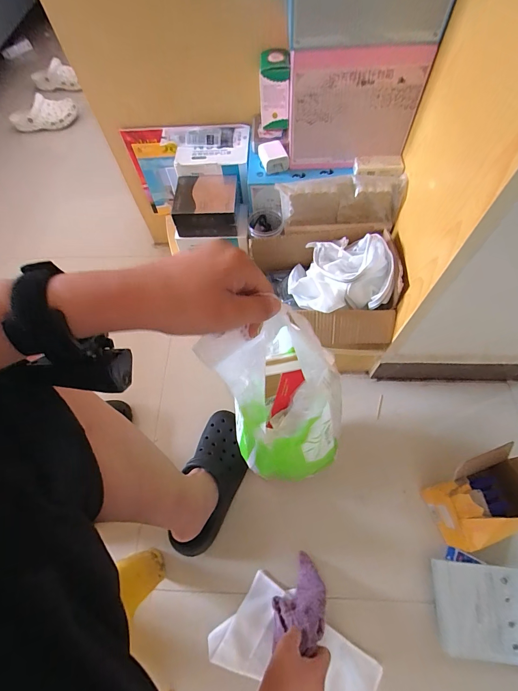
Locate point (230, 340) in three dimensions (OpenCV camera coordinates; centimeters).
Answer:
(-2.3, -0.4, 25.7)

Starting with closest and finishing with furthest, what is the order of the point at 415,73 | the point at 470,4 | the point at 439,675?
the point at 470,4 → the point at 415,73 → the point at 439,675

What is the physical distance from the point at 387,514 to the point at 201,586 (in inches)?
14.58

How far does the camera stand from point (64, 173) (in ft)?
4.36

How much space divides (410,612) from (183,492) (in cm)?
45.5

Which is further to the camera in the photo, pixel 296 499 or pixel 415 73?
pixel 296 499

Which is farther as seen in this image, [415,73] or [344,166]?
[344,166]

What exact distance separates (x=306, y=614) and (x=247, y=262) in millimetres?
558

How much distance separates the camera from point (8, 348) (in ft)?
0.68

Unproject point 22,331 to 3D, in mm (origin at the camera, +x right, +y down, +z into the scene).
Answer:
(-150, -9, 204)

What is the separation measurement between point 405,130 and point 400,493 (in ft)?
2.11

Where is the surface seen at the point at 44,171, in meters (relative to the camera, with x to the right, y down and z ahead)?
(-0.870, -0.707, 1.303)

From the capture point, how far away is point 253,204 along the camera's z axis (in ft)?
2.00

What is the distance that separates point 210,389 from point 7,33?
182.8cm

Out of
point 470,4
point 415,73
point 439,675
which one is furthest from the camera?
point 439,675

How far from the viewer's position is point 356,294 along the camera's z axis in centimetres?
57.4

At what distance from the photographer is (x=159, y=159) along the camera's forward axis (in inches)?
27.67

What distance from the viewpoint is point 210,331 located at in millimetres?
224

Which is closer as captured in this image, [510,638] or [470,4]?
[470,4]

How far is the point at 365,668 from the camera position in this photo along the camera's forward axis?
520 millimetres

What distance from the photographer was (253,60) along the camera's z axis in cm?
56.6

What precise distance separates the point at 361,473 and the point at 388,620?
0.23m

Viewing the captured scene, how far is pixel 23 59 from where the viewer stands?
4.569 feet
